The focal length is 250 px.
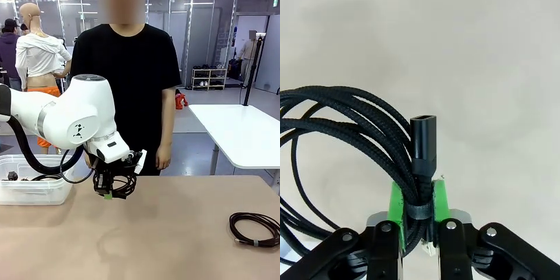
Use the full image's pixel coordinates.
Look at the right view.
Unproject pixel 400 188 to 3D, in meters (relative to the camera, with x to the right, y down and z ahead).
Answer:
(-0.011, 0.026, 0.132)

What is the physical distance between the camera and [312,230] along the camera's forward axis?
15.2 centimetres

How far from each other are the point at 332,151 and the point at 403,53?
159 mm

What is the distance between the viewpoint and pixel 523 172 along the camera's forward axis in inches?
11.33

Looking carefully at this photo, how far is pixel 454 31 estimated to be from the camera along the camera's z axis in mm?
236

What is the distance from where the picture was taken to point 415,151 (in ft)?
0.42

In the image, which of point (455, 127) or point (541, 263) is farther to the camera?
point (455, 127)

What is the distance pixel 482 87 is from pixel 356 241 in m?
0.21

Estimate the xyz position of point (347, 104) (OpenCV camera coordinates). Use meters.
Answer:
(-0.036, -0.017, 0.118)

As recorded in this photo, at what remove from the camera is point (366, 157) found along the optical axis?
310mm

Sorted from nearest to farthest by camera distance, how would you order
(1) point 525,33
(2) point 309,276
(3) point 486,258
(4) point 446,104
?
(2) point 309,276
(3) point 486,258
(1) point 525,33
(4) point 446,104

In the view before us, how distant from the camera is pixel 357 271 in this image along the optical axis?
101mm

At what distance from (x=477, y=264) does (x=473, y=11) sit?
8.84 inches

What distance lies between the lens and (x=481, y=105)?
0.26 m

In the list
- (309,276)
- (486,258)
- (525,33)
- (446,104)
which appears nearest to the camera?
(309,276)

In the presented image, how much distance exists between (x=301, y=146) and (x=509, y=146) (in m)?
0.27

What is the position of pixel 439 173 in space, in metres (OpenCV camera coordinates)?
(0.025, 0.041, 0.304)

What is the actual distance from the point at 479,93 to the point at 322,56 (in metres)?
0.18

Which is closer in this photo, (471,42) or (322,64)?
(471,42)

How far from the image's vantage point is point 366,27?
0.24m

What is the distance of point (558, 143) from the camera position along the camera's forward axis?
266 millimetres

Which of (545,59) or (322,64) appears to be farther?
(322,64)
